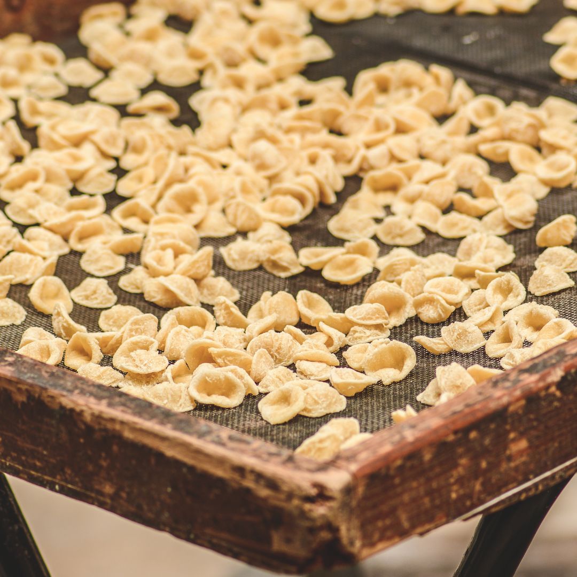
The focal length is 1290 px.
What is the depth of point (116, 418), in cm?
40.2
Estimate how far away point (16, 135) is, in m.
0.619
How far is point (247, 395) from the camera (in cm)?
47.6
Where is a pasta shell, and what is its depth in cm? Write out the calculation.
Position in the image: (216, 388)
Edge pixels: (190, 382), (245, 394)
Span in the image = sqrt((245 - 190)^2 + (394 - 382)^2) = 56 px
Physical span ≈ 2.1 cm
Depth = focal length * physical span / span in the image = 1290 * 2.1 / 56 = 48.4 cm
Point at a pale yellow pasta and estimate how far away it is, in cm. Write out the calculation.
Position in the image: (329, 439)
Edge pixels: (296, 454), (358, 421)
Span in the image = sqrt((358 - 296)^2 + (454 - 421)^2) = 70 px
Physical span ≈ 2.3 cm
Depth = focal length * physical span / span in the image = 1290 * 2.3 / 70 = 42.4 cm
